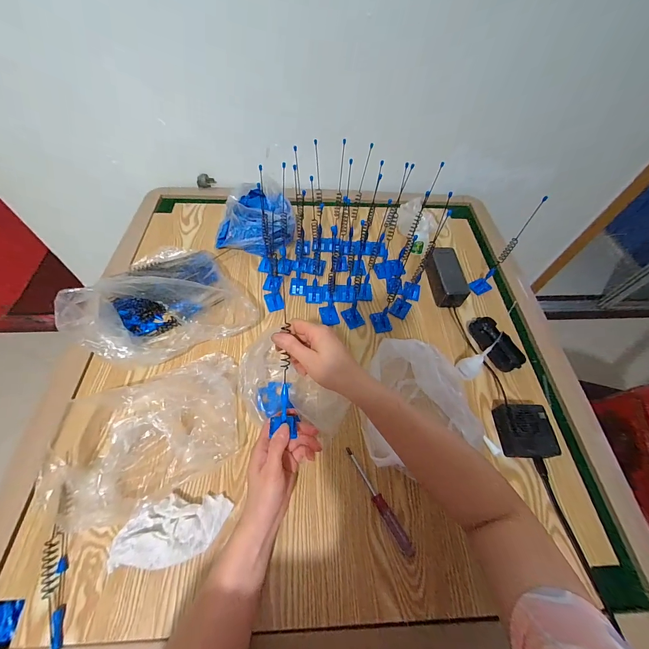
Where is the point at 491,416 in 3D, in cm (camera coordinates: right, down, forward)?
(28.4, 15.7, 50.2)

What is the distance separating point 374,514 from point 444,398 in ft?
0.66

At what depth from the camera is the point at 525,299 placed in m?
0.65

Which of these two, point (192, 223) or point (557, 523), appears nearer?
point (557, 523)

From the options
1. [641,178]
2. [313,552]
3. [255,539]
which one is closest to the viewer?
[255,539]

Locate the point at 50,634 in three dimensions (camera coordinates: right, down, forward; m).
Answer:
(-0.315, 0.355, 0.339)

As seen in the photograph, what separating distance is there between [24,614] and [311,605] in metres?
0.34

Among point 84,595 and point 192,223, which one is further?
point 192,223

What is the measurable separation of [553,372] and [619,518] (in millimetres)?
231

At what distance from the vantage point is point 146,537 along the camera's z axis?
14.76 inches

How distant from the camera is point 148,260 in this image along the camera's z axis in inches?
24.55

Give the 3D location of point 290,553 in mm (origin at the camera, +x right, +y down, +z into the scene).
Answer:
(-46, 304, 392)

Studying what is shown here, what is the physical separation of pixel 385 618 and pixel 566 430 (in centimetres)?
42.0

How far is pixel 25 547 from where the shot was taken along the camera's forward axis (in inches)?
15.08

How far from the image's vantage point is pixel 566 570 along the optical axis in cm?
28.8

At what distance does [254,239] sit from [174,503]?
0.49 m

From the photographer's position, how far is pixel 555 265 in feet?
4.03

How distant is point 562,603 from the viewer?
23.8 cm

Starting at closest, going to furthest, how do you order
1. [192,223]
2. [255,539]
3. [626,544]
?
[255,539] < [626,544] < [192,223]

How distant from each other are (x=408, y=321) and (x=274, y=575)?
0.46 metres

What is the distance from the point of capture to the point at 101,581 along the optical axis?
36.6cm

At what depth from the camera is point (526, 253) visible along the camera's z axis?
1344 millimetres

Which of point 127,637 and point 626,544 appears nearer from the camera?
point 127,637
